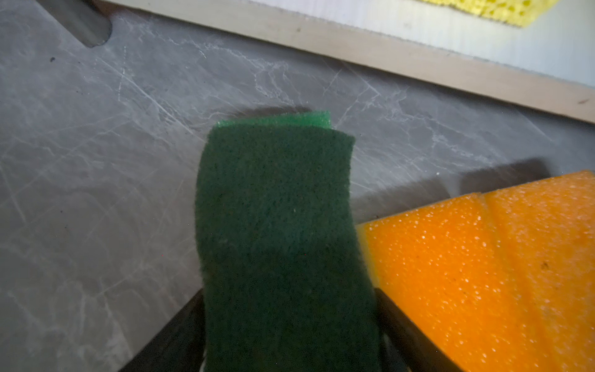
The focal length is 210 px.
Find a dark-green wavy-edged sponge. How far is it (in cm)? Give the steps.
Pixel: (290, 303)
Edge pixels: (198, 252), (356, 241)
Size in the image = sqrt((356 - 198)^2 + (252 - 241)^2) = 158 px
Actual size ≈ 6.4 cm
Depth = focal length * actual size / size in the image = 210 * 6.4 / 158 = 8.5 cm
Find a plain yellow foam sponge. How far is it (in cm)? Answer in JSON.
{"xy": [515, 12], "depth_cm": 7.9}
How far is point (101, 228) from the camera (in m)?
0.126
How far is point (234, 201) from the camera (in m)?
0.085
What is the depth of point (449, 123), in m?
0.147
